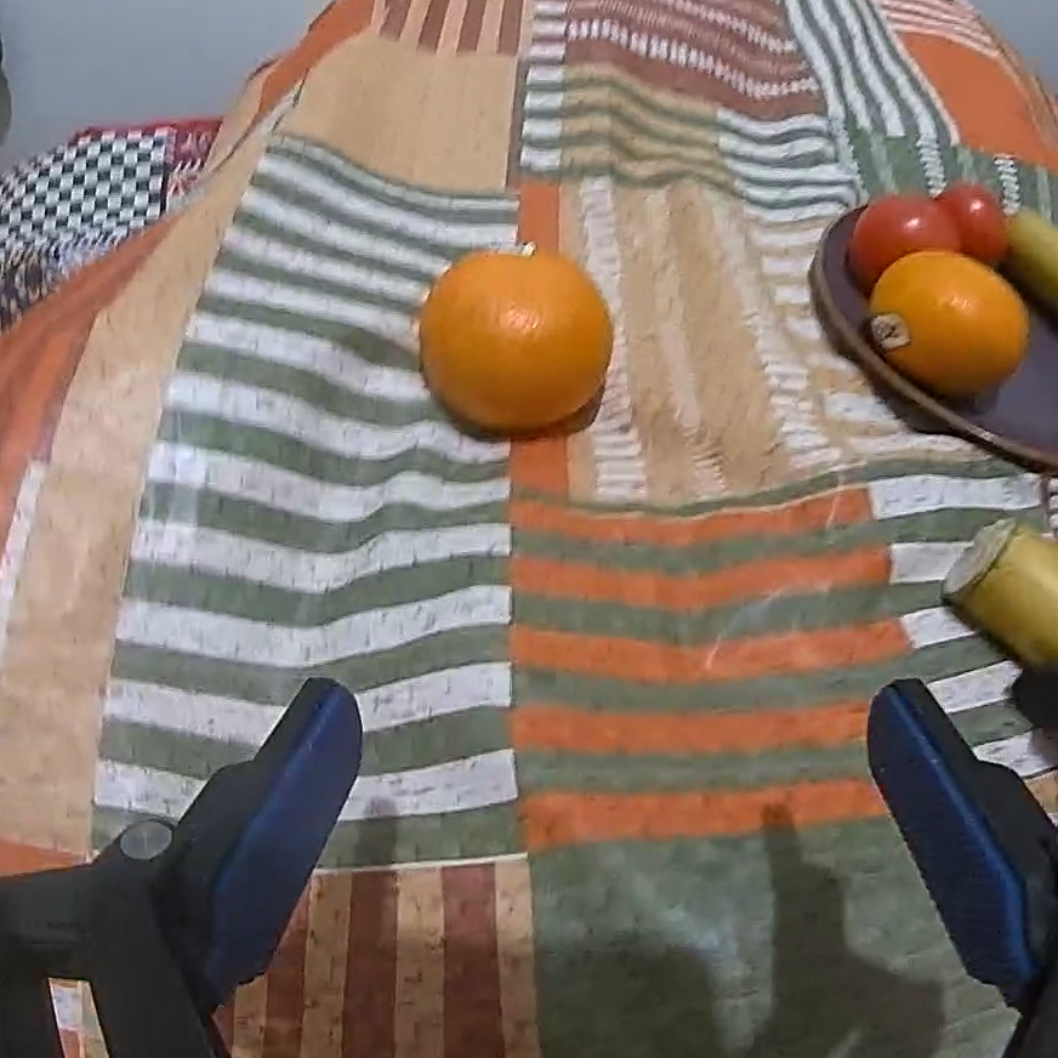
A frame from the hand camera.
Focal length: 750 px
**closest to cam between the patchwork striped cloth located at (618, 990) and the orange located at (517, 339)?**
patchwork striped cloth

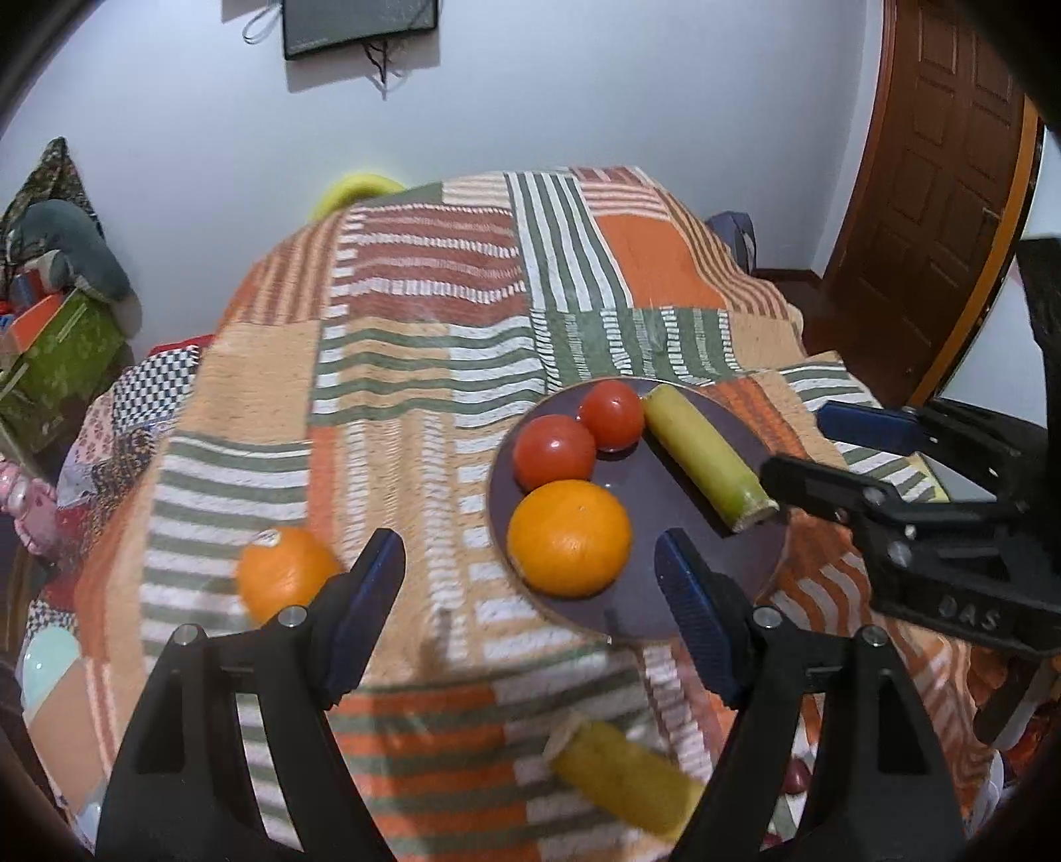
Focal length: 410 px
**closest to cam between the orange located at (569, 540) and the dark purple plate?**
orange

